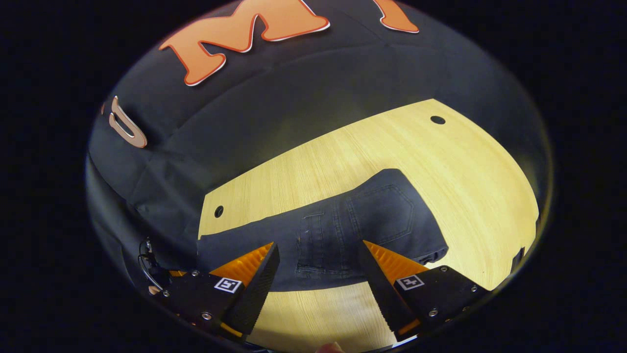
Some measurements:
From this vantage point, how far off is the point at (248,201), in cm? Approx. 45 centimeters
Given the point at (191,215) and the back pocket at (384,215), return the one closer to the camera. The back pocket at (384,215)
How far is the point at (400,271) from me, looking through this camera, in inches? Approx. 3 inches
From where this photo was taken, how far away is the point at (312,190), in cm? Approx. 38 centimeters
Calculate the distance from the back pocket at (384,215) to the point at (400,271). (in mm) Approx. 173 millimeters
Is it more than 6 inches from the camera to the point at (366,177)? Yes
